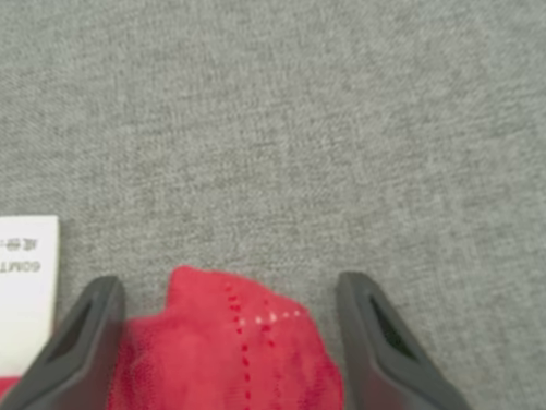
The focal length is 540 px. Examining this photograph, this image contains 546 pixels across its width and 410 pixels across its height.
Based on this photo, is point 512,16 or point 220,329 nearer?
point 220,329

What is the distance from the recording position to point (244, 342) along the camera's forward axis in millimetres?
91

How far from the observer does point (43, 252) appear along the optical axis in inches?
4.02

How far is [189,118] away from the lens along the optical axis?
117mm

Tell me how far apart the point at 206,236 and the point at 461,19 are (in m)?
0.072

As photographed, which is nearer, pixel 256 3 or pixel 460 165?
pixel 460 165

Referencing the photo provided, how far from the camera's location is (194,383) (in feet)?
0.290

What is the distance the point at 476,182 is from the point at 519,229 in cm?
1.1

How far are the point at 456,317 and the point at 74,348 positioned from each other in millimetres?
64

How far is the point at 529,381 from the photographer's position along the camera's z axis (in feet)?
0.288

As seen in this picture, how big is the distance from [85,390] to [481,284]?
6.8 centimetres

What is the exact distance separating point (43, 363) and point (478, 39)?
10.5 cm

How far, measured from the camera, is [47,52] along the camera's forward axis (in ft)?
0.430

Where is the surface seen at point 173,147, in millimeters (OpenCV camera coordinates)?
(-21, -12, 114)

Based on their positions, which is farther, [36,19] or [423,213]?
[36,19]

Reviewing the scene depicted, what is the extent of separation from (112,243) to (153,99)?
3.5 centimetres

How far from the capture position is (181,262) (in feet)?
0.333

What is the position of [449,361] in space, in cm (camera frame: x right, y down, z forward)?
(2.9, 2.6, 9.0)

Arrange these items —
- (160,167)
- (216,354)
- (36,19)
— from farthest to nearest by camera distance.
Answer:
(36,19) > (160,167) > (216,354)

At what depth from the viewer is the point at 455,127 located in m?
0.110

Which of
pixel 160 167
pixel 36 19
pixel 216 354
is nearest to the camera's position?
pixel 216 354

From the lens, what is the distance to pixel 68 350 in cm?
8.5

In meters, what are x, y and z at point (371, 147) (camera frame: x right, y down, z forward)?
(0.019, -0.011, 0.109)
